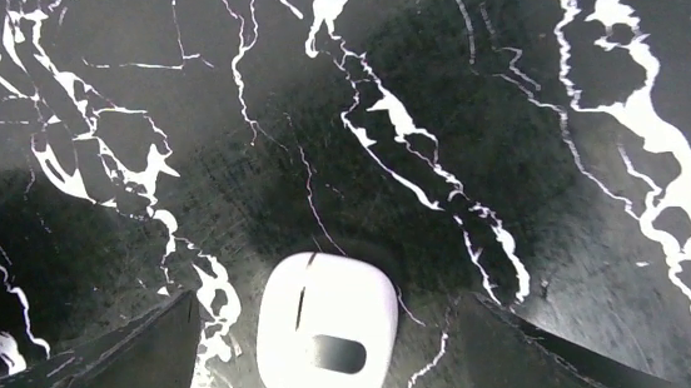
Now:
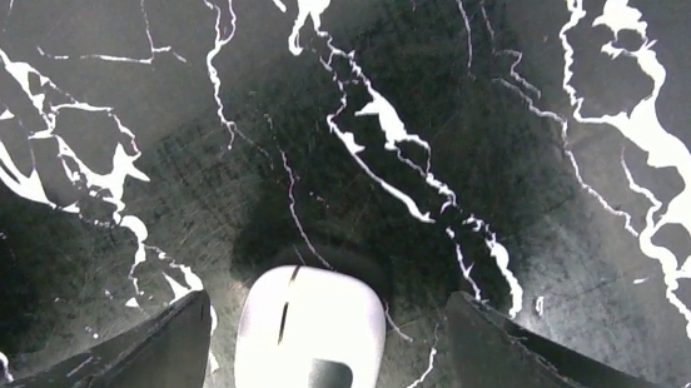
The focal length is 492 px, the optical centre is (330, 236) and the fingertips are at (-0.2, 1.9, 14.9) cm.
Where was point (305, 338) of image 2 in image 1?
[322, 320]
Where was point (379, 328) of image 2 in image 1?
[392, 312]
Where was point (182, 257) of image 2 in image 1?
[208, 247]
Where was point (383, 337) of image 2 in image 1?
[396, 321]
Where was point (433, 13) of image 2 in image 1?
[437, 15]
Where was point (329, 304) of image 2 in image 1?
[343, 287]
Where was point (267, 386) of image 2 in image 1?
[286, 365]
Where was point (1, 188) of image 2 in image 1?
[48, 186]
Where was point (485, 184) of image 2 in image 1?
[489, 173]
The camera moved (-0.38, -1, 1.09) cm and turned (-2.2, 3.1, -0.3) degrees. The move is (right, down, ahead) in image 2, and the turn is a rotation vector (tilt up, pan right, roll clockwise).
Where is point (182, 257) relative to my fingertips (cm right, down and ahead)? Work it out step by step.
In image 1: (208, 247)
Lens distortion: small
With the camera's turn undone = (208, 247) rotated by (2.2, -3.1, 0.3) degrees = (179, 227)
Shift in y = 227 − 257 = -30 px
Pixels from centre = 227 − 236 = -9 px
Depth = (focal length × move down − pixels from centre × move ahead) / shift = (492 × (-1) − (-9) × 1.09) / (-30) = (-492 − (-9.81)) / (-30) = -482.19 / (-30) = 16.1 cm
Right of the camera = (x − centre x) × depth / focal length = (182 − 330) × 16.1 / 492 = -4.8 cm
Down from the camera = (y − centre y) × depth / focal length = (257 − 236) × 16.1 / 492 = 0.7 cm
Offset = (right, down, depth) − fingertips = (-4.8, 0.7, 16.1) − (-0.2, 1.9, 14.9) = (-4.6, -1.2, 1.2) cm
Between the fingers? no
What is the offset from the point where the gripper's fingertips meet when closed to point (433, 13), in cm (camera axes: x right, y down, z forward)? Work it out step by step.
In image 1: (437, 15)
Lens distortion: small
With the camera's turn undone = (437, 15) rotated by (2.2, -3.1, 0.3) degrees = (412, -5)
Shift in x = 412 − 433 = -21 px
Pixels from centre = 412 − 330 = 82 px
Depth = (focal length × move right − pixels from centre × move ahead) / shift = (492 × (-0.38) − 82 × 1.09) / (-21) = (-186.96 − 89.38) / (-21) = -276.34 / (-21) = 13.2 cm
Right of the camera = (x − centre x) × depth / focal length = (433 − 330) × 13.2 / 492 = 2.8 cm
Down from the camera = (y − centre y) × depth / focal length = (13 − 236) × 13.2 / 492 = -6.0 cm
Offset = (right, down, depth) − fingertips = (2.8, -6.0, 13.2) − (-0.2, 1.9, 14.9) = (3.0, -7.9, -1.7) cm
Between the fingers? no
